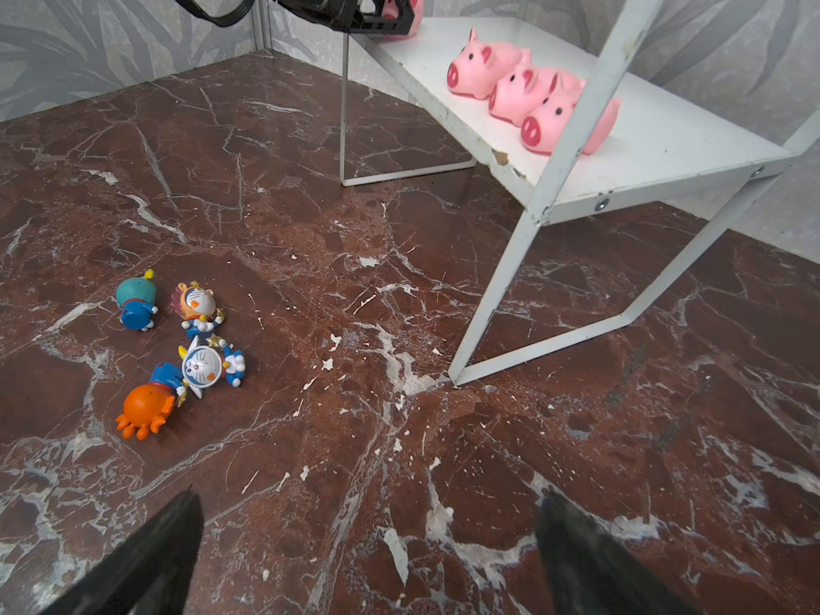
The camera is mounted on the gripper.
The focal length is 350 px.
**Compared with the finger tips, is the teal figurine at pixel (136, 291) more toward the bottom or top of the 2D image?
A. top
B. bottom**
A.

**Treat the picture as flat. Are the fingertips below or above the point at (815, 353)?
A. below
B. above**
A.

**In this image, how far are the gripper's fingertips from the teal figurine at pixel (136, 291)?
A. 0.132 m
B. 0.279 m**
B.

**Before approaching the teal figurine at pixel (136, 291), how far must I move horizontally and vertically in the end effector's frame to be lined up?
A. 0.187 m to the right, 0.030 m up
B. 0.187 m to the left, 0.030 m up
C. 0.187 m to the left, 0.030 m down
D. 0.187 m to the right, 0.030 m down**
C.

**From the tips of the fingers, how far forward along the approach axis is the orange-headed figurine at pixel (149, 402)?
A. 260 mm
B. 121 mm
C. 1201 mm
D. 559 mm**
B.

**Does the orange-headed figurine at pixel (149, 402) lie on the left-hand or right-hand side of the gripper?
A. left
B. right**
A.

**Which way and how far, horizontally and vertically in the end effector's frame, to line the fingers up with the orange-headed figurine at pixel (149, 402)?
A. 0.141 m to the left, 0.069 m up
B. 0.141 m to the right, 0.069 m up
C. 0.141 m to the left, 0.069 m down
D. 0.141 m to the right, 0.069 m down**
C.

